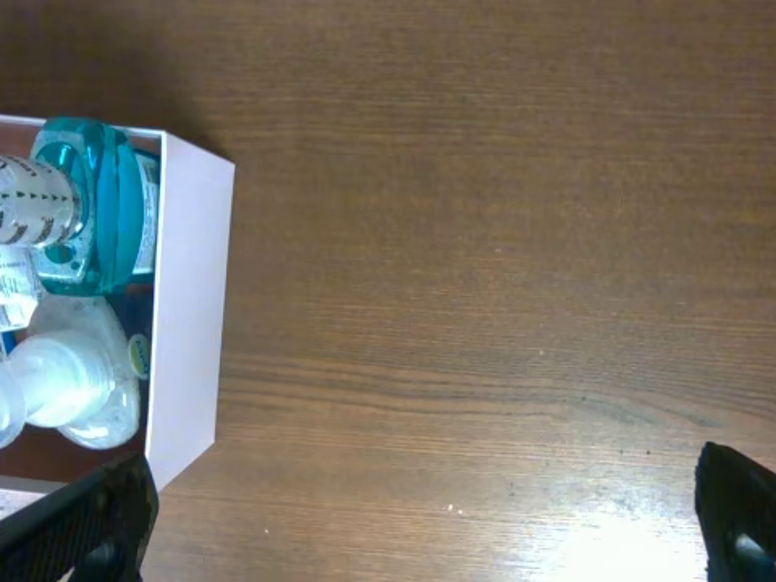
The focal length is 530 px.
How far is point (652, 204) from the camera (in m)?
0.34
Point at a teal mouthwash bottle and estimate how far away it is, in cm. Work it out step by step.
Position in the image: (67, 202)
Edges: (46, 123), (46, 286)
Apparent size = 286 − 123 = 163 px
Physical size ≈ 6.8 cm
Distance from the camera = focal length × physical size ÷ apparent size = 530 × 6.8 ÷ 163 = 22.1 cm
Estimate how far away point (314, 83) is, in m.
0.34
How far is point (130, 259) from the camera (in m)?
0.24
